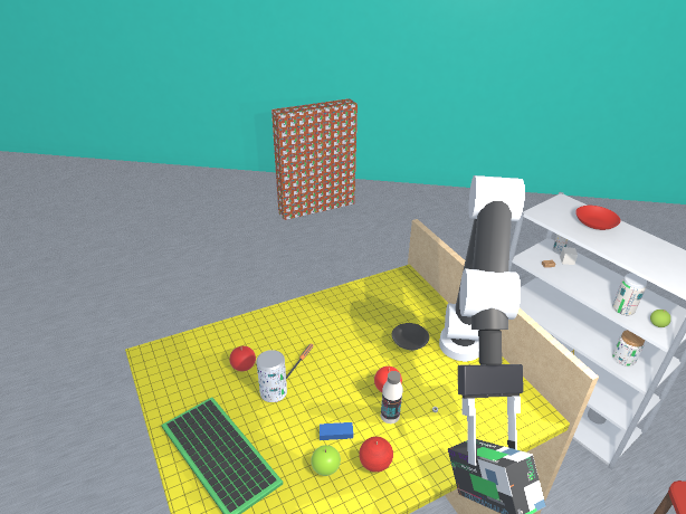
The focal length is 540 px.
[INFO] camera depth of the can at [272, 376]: 4.2 feet
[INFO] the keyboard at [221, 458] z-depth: 3.9 feet
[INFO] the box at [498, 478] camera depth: 3.1 feet
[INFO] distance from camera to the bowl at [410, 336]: 5.0 feet
